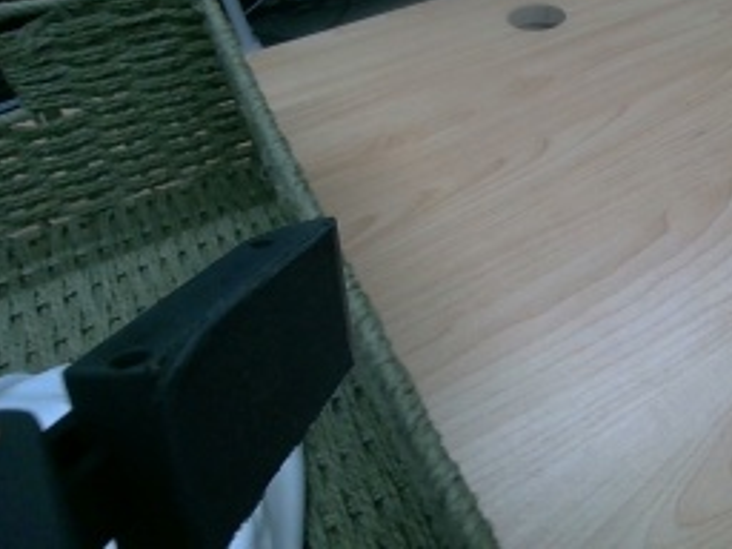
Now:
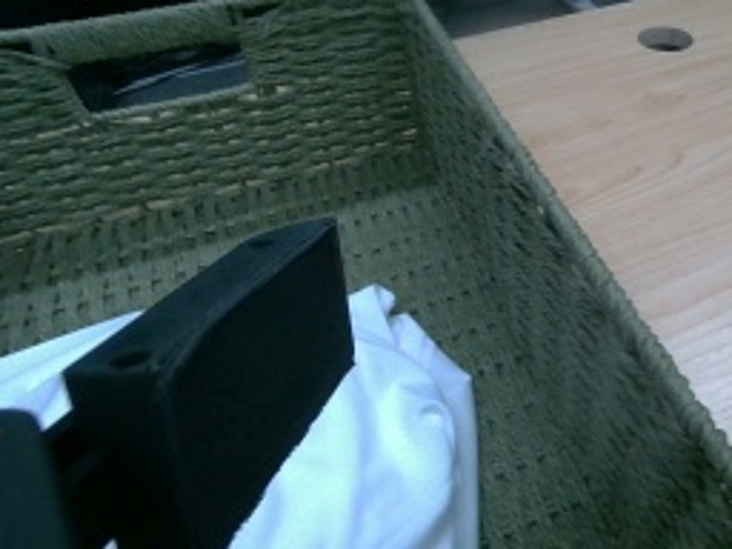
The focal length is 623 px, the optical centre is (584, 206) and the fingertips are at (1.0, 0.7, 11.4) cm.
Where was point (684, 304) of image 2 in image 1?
[545, 305]
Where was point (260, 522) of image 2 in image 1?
out of view
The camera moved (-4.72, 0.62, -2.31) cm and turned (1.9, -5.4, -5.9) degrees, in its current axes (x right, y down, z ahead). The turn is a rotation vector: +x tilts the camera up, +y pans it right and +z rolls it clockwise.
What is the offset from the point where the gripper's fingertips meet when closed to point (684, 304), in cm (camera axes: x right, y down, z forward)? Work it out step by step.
In image 1: (545, 305)
Lens distortion: small
With the camera's turn undone = (545, 305) rotated by (-1.9, 5.4, 5.9) degrees = (593, 324)
Disparity in x = 593 − 684 = -91 px
Pixels from centre = 593 − 584 = 9 px
Depth = (focal length × move right − pixels from centre × move ahead) / disparity = (623 × (-4.72) − 9 × (-2.31)) / (-91) = (-2940.56 − (-20.79)) / (-91) = -2919.77 / (-91) = 32.1 cm
Right of the camera = (x − centre x) × depth / focal length = (684 − 584) × 32.1 / 623 = 5.2 cm
Down from the camera = (y − centre y) × depth / focal length = (304 − 206) × 32.1 / 623 = 5.0 cm
From the fingertips = (right, down, depth) − fingertips = (5.2, 5.0, 32.1) − (1.0, 0.7, 11.4) = (4.2, 4.3, 20.7) cm
Between the fingers? no
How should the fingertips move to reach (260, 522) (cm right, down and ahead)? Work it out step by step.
In image 1: out of view, so can't triangulate
Depth ≈ 18.2 cm
Right of the camera ≈ -9.6 cm
Down from the camera ≈ 9.3 cm
From the fingertips = (right, down, depth) − fingertips = (-9.6, 9.3, 18.2) − (1.0, 0.7, 11.4) = (-10.6, 8.6, 6.8) cm
Between the fingers? no
